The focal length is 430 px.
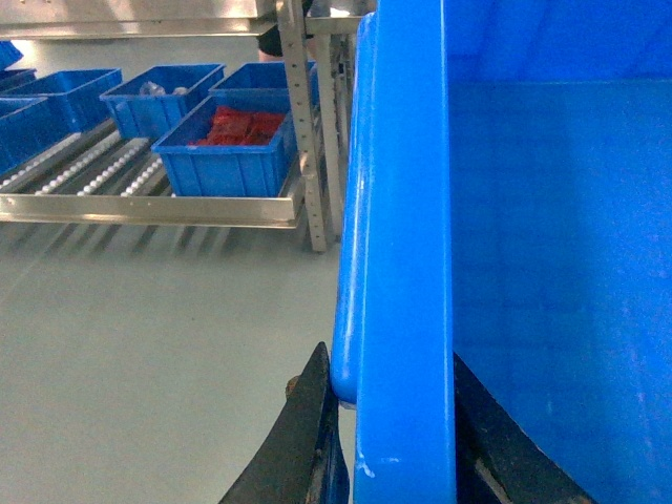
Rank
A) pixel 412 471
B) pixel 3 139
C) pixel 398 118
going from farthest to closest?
pixel 3 139
pixel 398 118
pixel 412 471

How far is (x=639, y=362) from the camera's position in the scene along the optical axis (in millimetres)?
212

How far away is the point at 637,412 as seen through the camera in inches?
7.97

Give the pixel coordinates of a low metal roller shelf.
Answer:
[148, 205]

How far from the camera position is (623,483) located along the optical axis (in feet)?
0.634

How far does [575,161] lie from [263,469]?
26.0 cm

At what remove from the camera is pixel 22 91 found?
5.725ft

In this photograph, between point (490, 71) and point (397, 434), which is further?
point (490, 71)

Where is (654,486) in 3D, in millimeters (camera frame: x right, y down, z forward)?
(141, 103, 191)

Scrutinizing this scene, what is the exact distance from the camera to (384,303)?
0.070m

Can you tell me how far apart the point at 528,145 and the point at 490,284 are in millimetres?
94

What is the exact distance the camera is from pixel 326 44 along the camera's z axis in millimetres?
1106

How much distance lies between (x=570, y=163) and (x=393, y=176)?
22.1 centimetres

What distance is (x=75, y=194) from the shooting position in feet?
4.569

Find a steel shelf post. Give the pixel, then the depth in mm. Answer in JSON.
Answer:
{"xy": [306, 126], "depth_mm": 1190}

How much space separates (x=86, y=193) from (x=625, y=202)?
1.526 meters

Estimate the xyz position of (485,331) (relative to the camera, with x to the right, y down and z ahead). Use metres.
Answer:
(0.075, 0.038, 0.225)

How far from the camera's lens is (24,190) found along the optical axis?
4.647ft

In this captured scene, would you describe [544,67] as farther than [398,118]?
Yes
